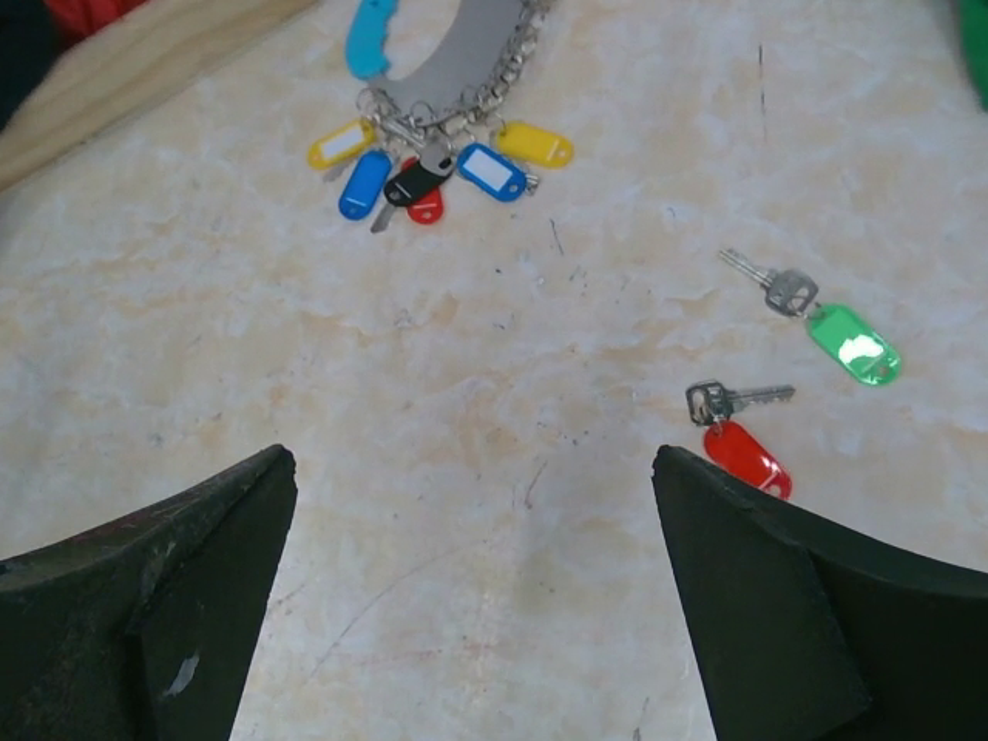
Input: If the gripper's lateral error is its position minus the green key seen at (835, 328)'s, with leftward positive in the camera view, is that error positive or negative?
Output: Positive.
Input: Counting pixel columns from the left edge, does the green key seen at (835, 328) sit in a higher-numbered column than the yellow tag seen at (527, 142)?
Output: Yes.
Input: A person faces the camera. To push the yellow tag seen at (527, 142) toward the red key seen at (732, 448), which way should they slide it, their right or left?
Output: Left.
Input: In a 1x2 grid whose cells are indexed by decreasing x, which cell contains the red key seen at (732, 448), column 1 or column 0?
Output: Column 0.
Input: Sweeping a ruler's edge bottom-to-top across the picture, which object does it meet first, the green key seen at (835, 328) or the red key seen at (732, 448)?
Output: The red key.
